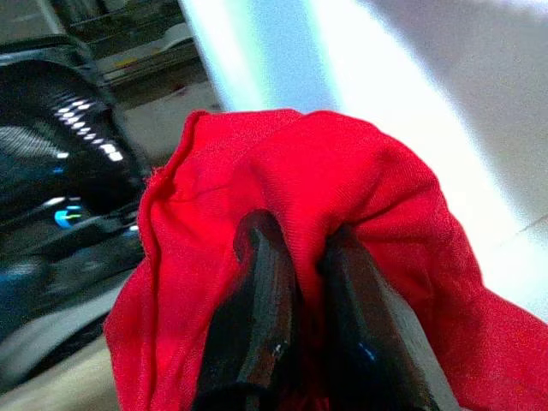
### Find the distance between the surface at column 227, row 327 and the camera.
Approx. 6.0 cm

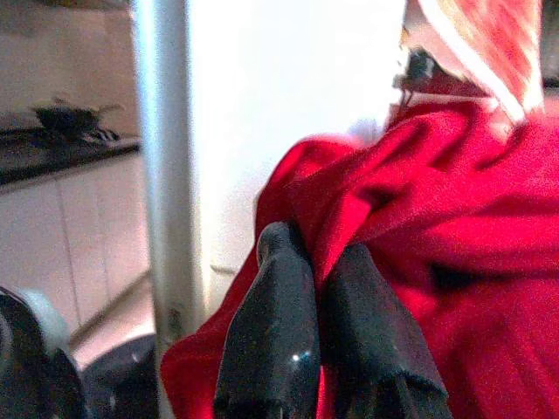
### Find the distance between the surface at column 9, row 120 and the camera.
Approx. 92.7 cm

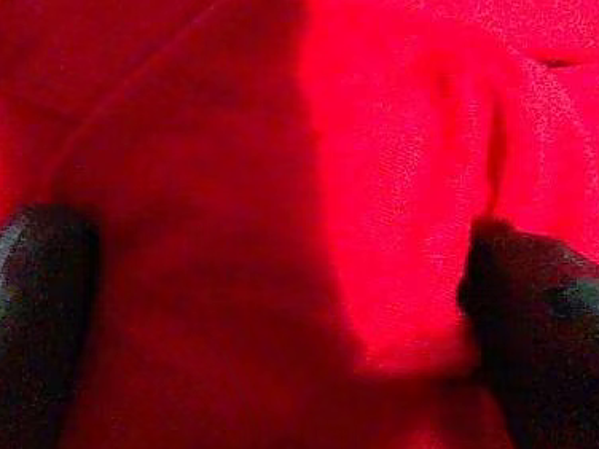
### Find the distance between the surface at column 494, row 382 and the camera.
Approx. 9.4 cm

